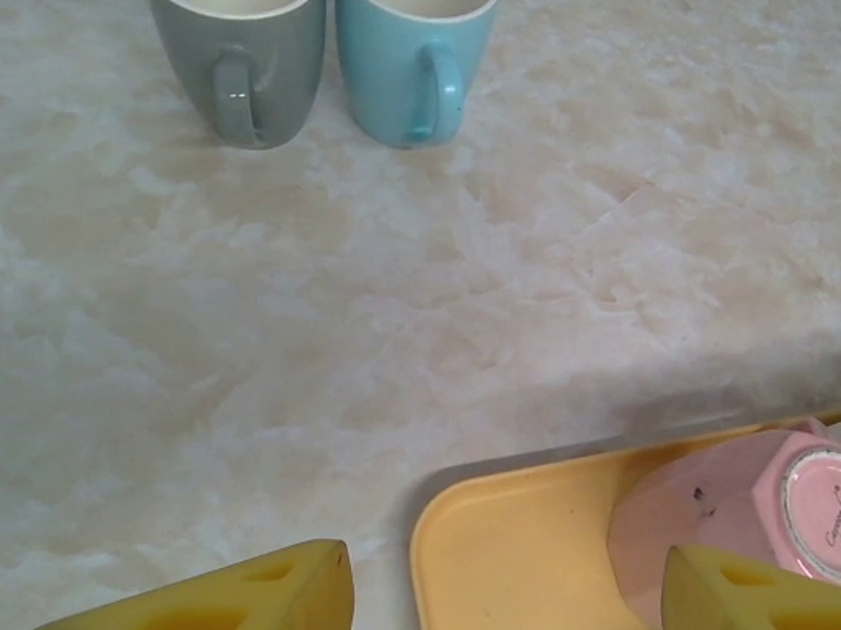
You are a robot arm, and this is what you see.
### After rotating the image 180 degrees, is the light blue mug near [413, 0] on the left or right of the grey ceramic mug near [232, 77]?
left

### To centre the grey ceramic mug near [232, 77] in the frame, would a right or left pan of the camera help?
left

